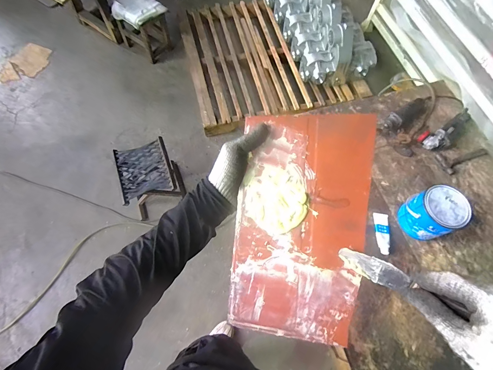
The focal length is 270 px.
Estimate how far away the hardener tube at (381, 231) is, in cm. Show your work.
Edges: (380, 213), (384, 255)
True span: about 15.1 cm
Span in pixels = sqrt((384 - 380)^2 + (255 - 213)^2) = 42 px
Depth = focal length * true span / span in pixels = 270 * 15.1 / 42 = 97.1 cm
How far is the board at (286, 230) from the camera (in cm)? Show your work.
Edges: (318, 113), (295, 338)
True span: about 30.2 cm
Span in pixels = sqrt((318 - 295)^2 + (338 - 113)^2) = 226 px
Depth = focal length * true span / span in pixels = 270 * 30.2 / 226 = 36.1 cm
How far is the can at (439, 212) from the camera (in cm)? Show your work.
Edges: (399, 226), (467, 198)
True span: about 25.3 cm
Span in pixels = sqrt((467 - 399)^2 + (226 - 198)^2) = 74 px
Depth = focal length * true span / span in pixels = 270 * 25.3 / 74 = 92.3 cm
